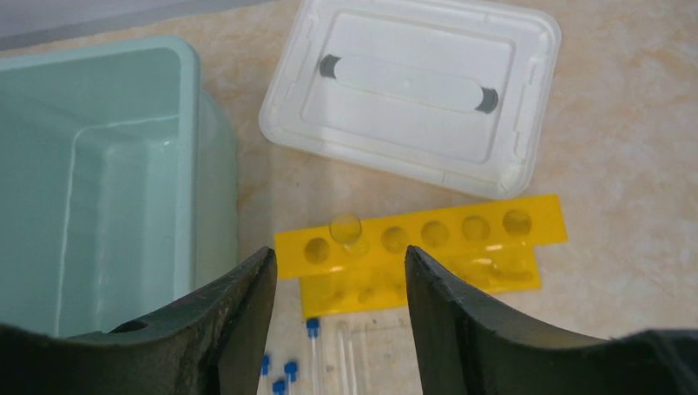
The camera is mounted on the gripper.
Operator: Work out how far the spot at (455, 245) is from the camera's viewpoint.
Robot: 29 centimeters
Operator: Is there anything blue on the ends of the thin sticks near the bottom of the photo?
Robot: Yes, some of the thin sticks have blue ends.
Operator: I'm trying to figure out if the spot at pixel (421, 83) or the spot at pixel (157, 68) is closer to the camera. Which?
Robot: the spot at pixel (157, 68)
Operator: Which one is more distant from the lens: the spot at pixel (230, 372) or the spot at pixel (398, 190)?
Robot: the spot at pixel (398, 190)
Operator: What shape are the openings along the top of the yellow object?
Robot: The openings are round.
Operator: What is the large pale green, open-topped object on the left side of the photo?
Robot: A plastic bin or tub
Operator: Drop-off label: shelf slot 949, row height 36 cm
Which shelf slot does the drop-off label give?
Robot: Slot 949
